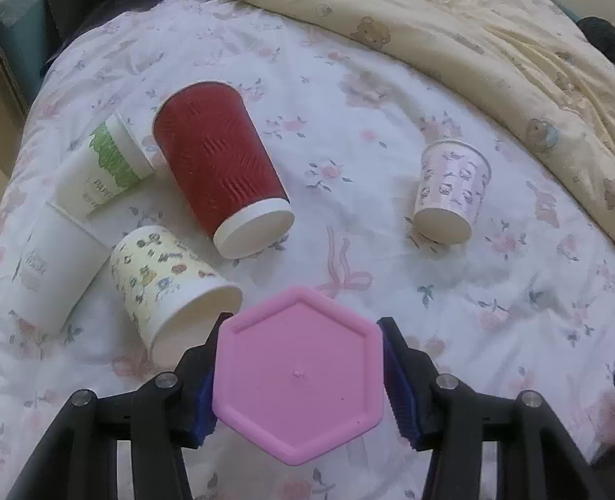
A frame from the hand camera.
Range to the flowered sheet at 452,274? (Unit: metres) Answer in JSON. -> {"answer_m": 0.239}
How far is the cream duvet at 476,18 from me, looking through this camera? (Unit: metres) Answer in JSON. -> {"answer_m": 0.447}
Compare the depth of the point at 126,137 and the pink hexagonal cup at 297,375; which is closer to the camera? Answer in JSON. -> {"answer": "pink hexagonal cup at 297,375"}
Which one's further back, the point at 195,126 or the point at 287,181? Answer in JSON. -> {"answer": "point at 287,181"}
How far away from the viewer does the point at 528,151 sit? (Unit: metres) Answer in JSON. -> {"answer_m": 0.315}
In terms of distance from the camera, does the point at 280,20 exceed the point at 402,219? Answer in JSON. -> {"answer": true}
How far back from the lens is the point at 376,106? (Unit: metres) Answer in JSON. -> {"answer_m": 0.334}
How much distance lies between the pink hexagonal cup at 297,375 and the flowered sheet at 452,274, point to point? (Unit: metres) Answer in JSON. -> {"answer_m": 0.206}
